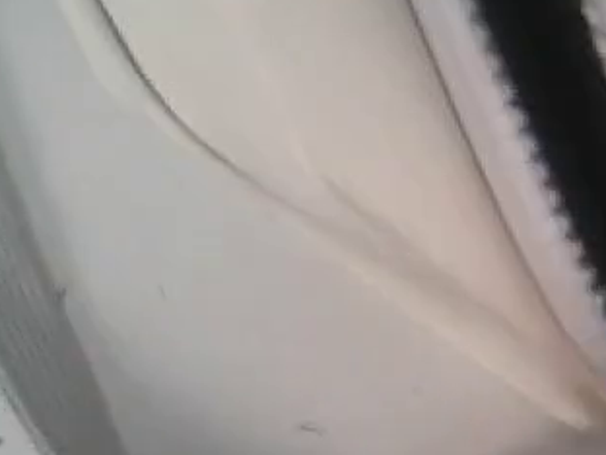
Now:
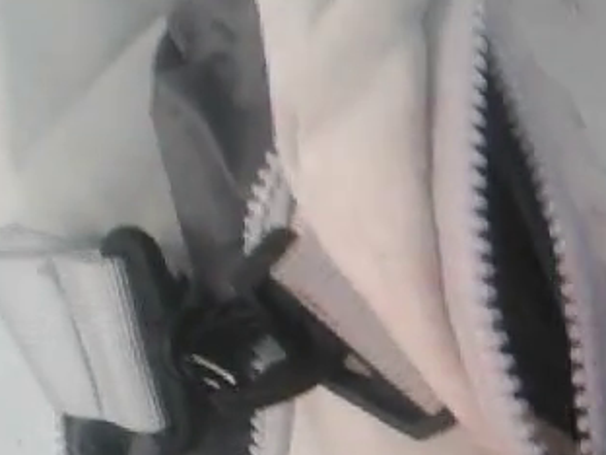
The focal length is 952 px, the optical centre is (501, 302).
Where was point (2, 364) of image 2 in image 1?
out of view
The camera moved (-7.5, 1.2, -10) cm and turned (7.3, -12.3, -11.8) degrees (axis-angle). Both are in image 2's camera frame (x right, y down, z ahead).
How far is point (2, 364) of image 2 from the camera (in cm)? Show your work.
In image 1: out of view, so can't triangulate
Estimated depth ≈ 27.1 cm
